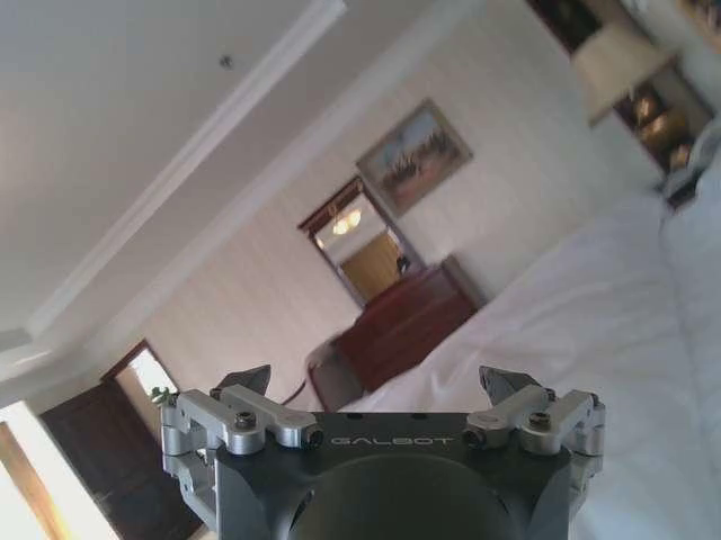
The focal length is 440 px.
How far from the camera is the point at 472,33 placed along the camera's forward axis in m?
3.37

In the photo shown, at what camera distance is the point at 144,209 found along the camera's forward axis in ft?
11.01

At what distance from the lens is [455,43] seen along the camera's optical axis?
11.215 ft

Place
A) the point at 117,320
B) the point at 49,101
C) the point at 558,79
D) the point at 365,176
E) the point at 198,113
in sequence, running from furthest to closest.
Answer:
the point at 117,320 > the point at 365,176 > the point at 558,79 > the point at 198,113 > the point at 49,101

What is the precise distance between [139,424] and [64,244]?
2.80m

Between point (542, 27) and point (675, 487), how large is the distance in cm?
362.3

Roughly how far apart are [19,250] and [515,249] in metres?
3.55

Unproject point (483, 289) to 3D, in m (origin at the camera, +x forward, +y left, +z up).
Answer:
(3.635, -1.051, -0.138)

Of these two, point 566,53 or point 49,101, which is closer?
point 49,101

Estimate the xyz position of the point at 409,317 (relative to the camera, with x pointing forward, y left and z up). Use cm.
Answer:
(338.0, -40.8, -34.4)

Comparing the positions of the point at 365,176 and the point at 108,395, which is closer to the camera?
the point at 365,176

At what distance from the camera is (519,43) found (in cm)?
328.0

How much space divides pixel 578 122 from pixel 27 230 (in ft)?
12.62

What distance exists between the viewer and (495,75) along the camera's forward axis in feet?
11.05

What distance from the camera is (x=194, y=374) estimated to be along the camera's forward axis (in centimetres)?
471.6

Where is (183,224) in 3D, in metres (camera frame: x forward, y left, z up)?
(3.899, 1.531, 0.430)

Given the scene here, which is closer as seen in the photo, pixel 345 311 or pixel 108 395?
pixel 345 311

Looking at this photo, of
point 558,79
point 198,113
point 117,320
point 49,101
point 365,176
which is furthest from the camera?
point 117,320

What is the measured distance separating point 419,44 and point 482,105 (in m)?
0.70

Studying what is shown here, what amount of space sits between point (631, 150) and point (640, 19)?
4.320 ft

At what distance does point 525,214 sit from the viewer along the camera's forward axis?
344.9cm

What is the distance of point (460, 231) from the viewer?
362.8 cm

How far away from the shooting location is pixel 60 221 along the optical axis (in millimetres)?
2912
